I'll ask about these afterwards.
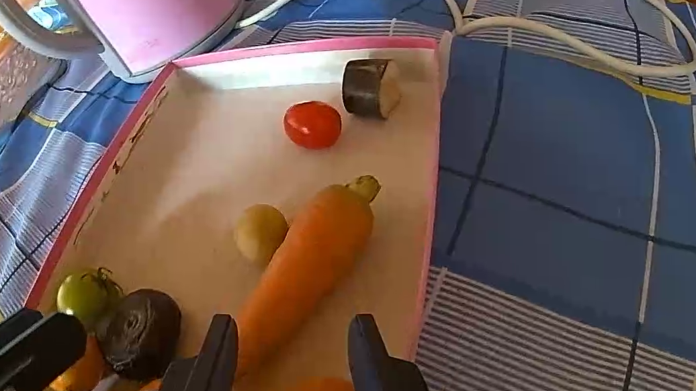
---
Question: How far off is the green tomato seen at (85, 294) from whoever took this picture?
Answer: I'd say 17.8 centimeters.

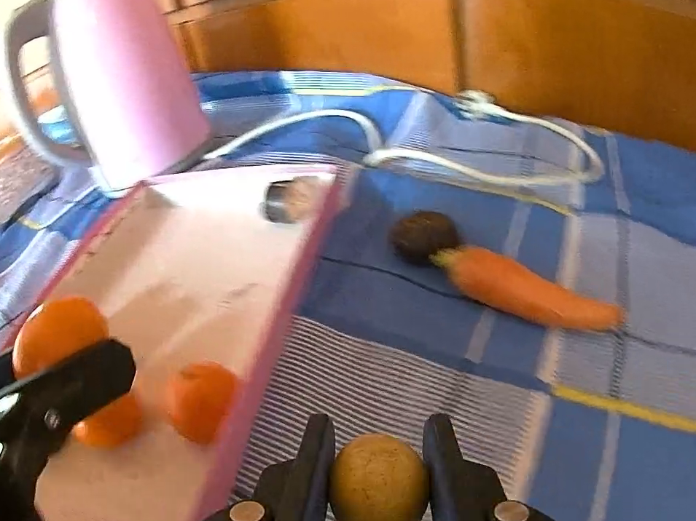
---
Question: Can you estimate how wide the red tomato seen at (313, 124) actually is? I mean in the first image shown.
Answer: I'd estimate 3.2 centimeters.

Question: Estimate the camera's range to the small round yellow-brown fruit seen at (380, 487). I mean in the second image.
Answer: 9.5 centimeters, roughly.

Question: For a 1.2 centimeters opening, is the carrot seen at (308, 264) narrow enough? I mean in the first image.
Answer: no

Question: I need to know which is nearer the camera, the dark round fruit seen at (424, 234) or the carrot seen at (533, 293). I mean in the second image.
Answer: Looks like the carrot.

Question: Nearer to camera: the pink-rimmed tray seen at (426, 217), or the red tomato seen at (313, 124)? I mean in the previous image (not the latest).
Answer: Should be the pink-rimmed tray.

